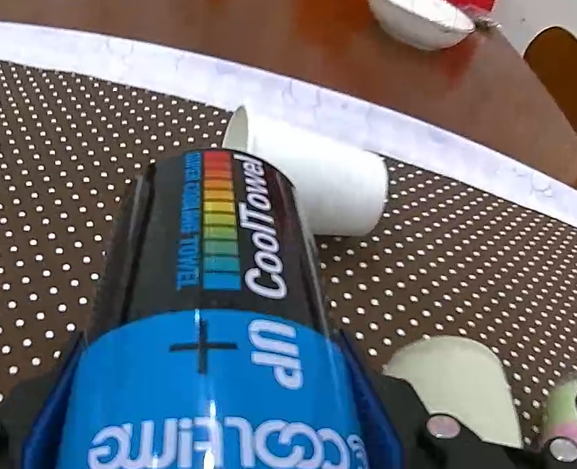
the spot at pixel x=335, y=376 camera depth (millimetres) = 84
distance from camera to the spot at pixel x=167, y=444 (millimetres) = 61
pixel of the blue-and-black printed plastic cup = x=217, y=356
